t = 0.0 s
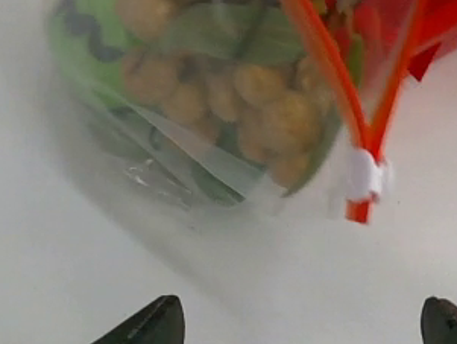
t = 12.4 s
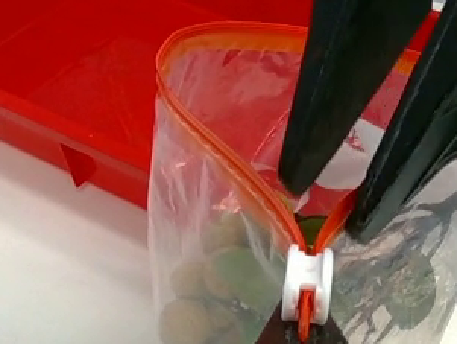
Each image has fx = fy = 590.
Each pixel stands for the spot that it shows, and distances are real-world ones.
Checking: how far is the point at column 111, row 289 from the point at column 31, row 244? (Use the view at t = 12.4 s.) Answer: approx. 7.8 centimeters
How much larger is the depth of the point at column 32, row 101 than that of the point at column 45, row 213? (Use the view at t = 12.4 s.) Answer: approx. 9.1 centimeters
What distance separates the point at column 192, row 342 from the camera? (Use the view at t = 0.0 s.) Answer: approx. 31.6 centimeters
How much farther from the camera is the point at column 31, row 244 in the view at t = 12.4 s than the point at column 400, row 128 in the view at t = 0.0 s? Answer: 7.4 centimeters
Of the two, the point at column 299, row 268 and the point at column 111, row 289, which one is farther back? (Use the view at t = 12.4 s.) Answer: the point at column 111, row 289
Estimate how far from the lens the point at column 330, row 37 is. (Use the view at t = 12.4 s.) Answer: approx. 13.0 centimeters
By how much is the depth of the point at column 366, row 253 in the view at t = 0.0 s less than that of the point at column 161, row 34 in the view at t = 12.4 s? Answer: 29.6 centimeters
